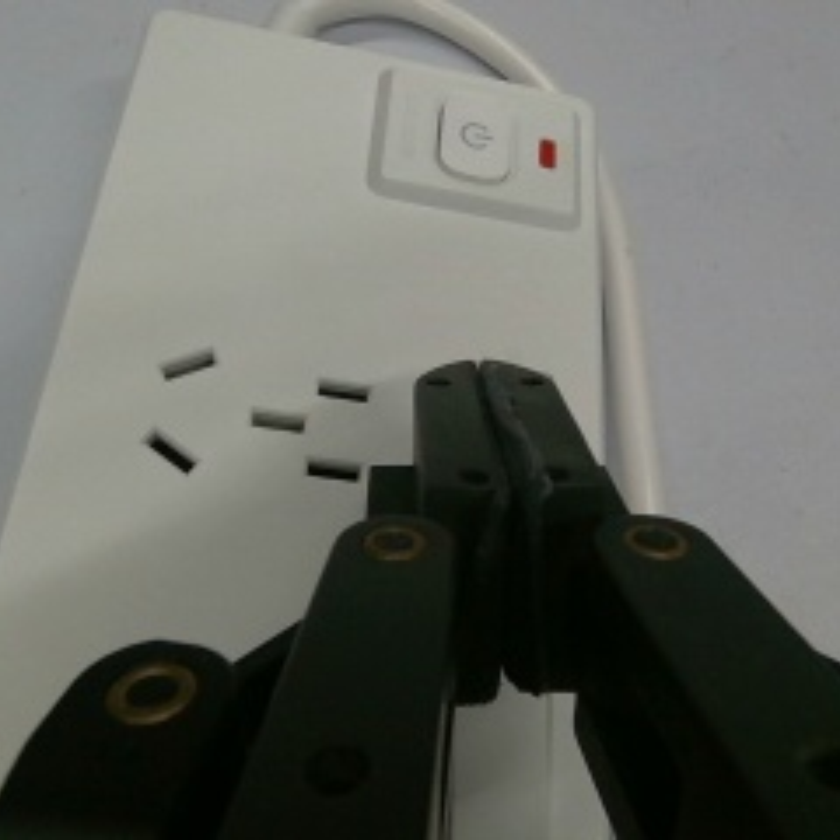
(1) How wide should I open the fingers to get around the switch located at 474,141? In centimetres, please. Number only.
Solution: 1.3
